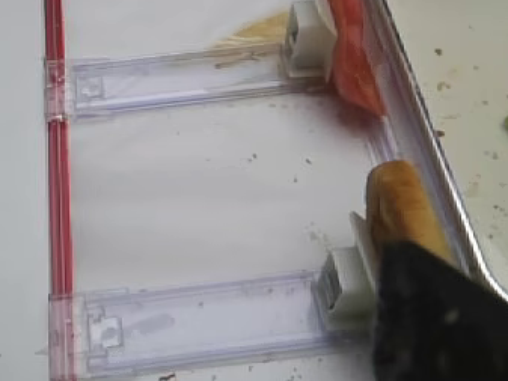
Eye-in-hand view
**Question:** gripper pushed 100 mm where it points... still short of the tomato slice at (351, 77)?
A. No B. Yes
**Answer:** B

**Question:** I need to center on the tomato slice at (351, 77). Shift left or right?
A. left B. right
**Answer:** B

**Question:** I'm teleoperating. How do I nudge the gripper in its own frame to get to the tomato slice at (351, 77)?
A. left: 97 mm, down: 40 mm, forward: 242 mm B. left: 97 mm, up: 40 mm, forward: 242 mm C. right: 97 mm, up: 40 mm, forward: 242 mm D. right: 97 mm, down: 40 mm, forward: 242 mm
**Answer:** D

